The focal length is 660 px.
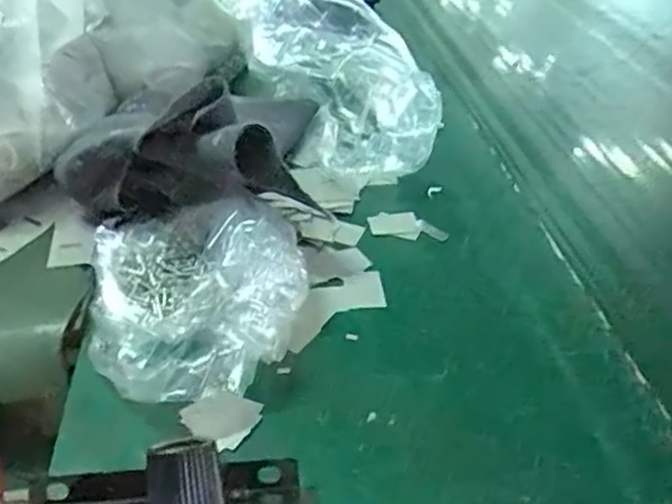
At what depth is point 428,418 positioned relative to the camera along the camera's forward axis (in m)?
0.319

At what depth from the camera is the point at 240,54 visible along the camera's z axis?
1.794ft

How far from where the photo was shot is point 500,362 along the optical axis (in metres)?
0.350

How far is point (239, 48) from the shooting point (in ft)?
1.785

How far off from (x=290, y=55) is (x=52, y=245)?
23.1 centimetres

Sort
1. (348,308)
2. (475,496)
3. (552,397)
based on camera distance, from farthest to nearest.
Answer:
(348,308) > (552,397) > (475,496)

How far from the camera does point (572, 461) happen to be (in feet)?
0.970

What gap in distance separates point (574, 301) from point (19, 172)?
1.155ft

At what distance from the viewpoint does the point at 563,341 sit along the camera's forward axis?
1.189 feet

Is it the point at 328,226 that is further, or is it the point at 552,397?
the point at 328,226

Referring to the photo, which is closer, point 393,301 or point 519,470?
point 519,470

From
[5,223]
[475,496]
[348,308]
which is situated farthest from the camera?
[5,223]

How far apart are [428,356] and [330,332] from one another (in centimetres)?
5.5

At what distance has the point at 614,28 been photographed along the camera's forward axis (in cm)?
85.9

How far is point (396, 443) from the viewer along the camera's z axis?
1.001 feet

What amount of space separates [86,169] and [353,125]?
25.4cm

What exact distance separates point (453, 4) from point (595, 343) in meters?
1.174

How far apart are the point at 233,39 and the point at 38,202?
0.718ft

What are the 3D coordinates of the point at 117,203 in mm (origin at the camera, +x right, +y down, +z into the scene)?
(-134, -30, 405)

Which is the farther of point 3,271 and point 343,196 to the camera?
point 343,196

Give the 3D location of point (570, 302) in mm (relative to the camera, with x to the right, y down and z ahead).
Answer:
(135, 29, 381)

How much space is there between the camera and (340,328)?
369 mm

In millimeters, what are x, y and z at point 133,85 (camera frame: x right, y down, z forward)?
(-155, -128, 505)
